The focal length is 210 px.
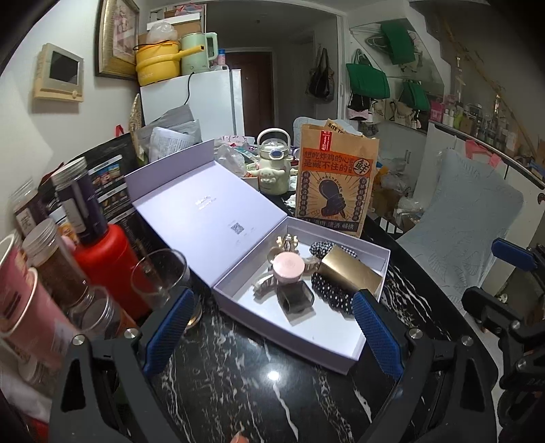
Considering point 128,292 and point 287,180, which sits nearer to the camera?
point 128,292

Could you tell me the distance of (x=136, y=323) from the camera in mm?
285

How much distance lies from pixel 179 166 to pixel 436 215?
946mm

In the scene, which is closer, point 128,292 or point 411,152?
point 128,292

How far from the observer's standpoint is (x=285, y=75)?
274.2 cm

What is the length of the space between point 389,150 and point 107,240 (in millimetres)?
2542

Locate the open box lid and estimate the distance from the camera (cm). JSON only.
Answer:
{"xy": [208, 208], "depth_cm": 37.5}

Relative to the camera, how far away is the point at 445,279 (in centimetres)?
61.2

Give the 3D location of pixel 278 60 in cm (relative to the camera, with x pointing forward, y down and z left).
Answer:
(281.3, -302.7, -11.3)

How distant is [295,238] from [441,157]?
1583mm

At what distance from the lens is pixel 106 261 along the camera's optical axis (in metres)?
0.223

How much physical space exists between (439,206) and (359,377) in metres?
0.807

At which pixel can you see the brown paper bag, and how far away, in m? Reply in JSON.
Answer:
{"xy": [336, 184], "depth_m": 0.392}

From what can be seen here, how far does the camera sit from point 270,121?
3633 mm

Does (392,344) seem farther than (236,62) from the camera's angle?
No

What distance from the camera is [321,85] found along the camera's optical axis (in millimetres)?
1798

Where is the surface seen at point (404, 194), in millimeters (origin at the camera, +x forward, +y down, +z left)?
(1646, -338, -1239)

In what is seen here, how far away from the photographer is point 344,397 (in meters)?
0.198

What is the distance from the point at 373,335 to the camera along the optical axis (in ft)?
0.269
